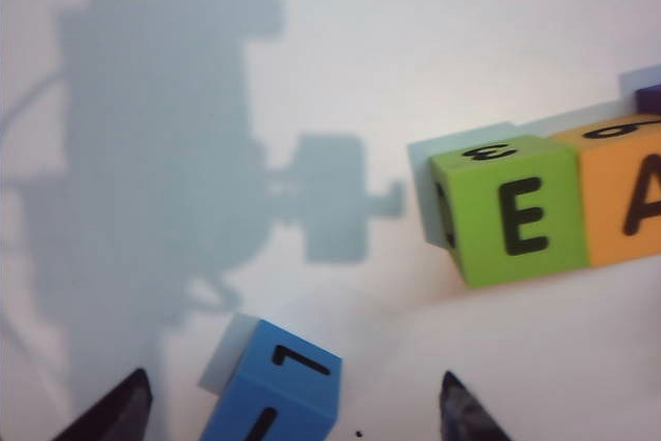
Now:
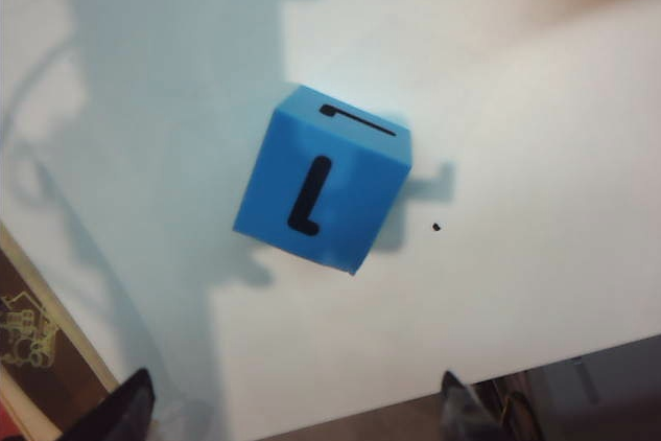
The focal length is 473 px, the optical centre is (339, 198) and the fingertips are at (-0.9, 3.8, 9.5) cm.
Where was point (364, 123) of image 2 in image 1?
[306, 364]
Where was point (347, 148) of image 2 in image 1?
[289, 404]
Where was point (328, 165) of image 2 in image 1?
[274, 415]
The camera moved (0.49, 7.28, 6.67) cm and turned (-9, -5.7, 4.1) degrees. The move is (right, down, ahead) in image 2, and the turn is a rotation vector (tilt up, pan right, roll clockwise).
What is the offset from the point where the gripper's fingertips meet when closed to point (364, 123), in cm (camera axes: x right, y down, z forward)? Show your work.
In image 1: (306, 364)
Lens distortion: small
Without the rotation = (306, 364) rotated by (9, 5.7, -4.1) degrees = (362, 284)
Parallax in y = 284 − 123 = 161 px
Pixels from centre = 284 − 198 = 86 px
Depth = (focal length × move down − pixels from centre × move ahead) ÷ parallax = (473 × 7.28 − 86 × 6.67) ÷ 161 = (3443.44 − 573.62) ÷ 161 = 2869.82 ÷ 161 = 17.8 cm
Right of the camera = (x − centre x) × depth ÷ focal length = (364 − 339) × 17.8 ÷ 473 = 0.9 cm
Down from the camera = (y − centre y) × depth ÷ focal length = (123 − 198) × 17.8 ÷ 473 = -2.8 cm
From the fingertips = (right, down, depth) − fingertips = (0.9, -2.8, 17.8) − (-0.9, 3.8, 9.5) = (1.8, -6.6, 8.3) cm
Between the fingers? no
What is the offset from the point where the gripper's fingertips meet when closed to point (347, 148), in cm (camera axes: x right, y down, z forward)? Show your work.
In image 1: (289, 404)
Lens distortion: small
Without the rotation = (289, 404) rotated by (9, 5.7, -4.1) degrees = (349, 321)
Parallax in y = 321 − 148 = 173 px
Pixels from centre = 321 − 198 = 123 px
Depth = (focal length × move down − pixels from centre × move ahead) ÷ parallax = (473 × 7.28 − 123 × 6.67) ÷ 173 = (3443.44 − 820.41) ÷ 173 = 2623.03 ÷ 173 = 15.2 cm
Right of the camera = (x − centre x) × depth ÷ focal length = (347 − 339) × 15.2 ÷ 473 = 0.3 cm
Down from the camera = (y − centre y) × depth ÷ focal length = (148 − 198) × 15.2 ÷ 473 = -1.6 cm
From the fingertips = (right, down, depth) − fingertips = (0.3, -1.6, 15.2) − (-0.9, 3.8, 9.5) = (1.2, -5.4, 5.7) cm
Between the fingers? no
